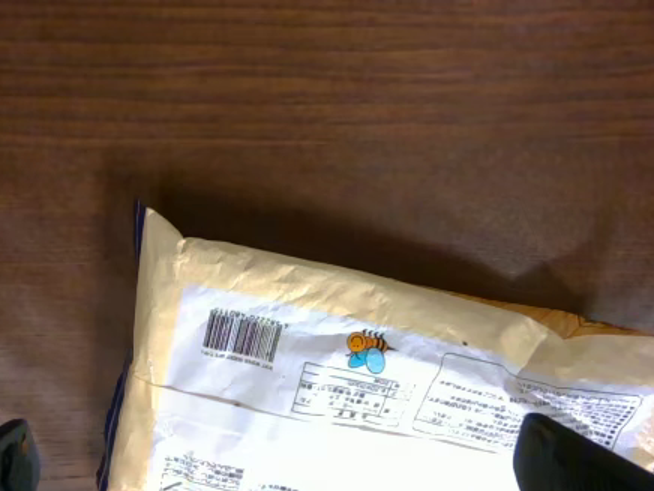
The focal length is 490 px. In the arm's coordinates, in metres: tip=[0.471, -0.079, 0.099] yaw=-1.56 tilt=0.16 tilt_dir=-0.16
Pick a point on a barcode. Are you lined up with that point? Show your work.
Barcode: pixel (240, 335)
Spot straight below the gripper: (272, 309)
Gap right in the image ≈ -0.011 m
Gap up in the image ≈ -0.010 m
Image right, in the arm's axes = (cos(yaw), sin(yaw)) = (cos(-1.56), sin(-1.56)) = (0.011, -1.000)
Image up, in the arm's axes = (-sin(yaw), cos(yaw)) = (1.000, 0.011)
Move = gap right · image right + gap up · image up = -0.011 · (0.011, -1.000) + (-0.010) · (1.000, 0.011) = (-0.010, 0.011) m
Goal = tip + move = (0.471, -0.079) + (-0.010, 0.011) = (0.461, -0.068) m
Length of the move = √((-0.010)² + 0.011²) = 0.015 m
Lined up (within 0.02 m)? 0.015 < 0.02, so yes
